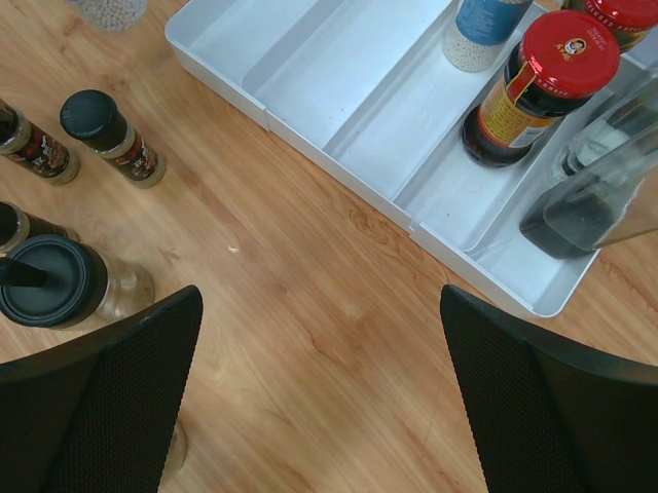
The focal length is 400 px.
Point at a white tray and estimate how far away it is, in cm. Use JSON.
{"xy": [353, 79], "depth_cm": 41.2}
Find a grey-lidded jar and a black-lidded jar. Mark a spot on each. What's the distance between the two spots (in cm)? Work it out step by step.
Grey-lidded jar: pixel (87, 282), depth ≈ 25.8 cm
Black-lidded jar: pixel (93, 118), depth ≈ 28.8 cm
Offset across the image ≈ 11.8 cm
Depth offset = 28.8 - 25.8 = 3.0 cm
Total distance = sqrt(offset across the image^2 + depth offset^2) = sqrt(11.8^2 + 3.0^2) = 12.2 cm
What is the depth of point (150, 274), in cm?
36.8
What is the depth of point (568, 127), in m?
0.403
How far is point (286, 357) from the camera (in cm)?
35.3
